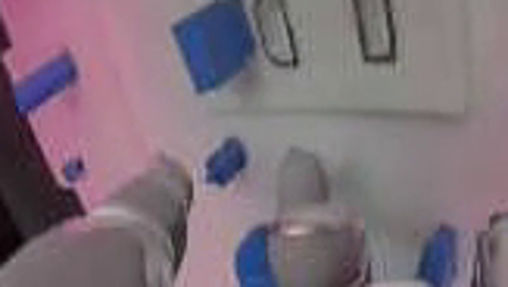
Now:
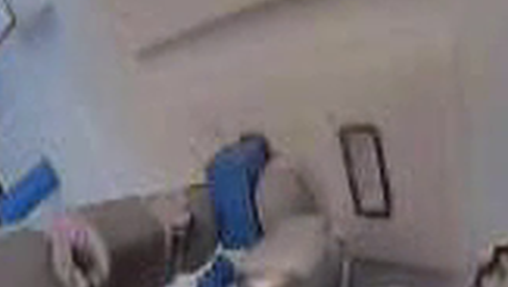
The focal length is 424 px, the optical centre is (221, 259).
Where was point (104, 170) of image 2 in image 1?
[120, 49]
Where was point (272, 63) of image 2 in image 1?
out of view
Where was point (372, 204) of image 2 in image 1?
[378, 48]
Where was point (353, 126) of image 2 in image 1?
out of view
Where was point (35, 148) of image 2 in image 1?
[57, 37]
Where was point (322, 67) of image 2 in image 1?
out of view
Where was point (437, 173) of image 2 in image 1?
[437, 11]
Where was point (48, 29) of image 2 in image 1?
out of view
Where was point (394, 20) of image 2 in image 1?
out of view
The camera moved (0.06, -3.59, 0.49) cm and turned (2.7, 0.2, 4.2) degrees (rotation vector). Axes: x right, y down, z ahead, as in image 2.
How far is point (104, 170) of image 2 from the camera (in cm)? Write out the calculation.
In image 1: (120, 49)
Lens distortion: too large to triangulate
Depth: about 19.9 cm
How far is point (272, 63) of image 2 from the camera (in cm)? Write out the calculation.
In image 1: out of view, so can't triangulate
Depth: about 11.2 cm
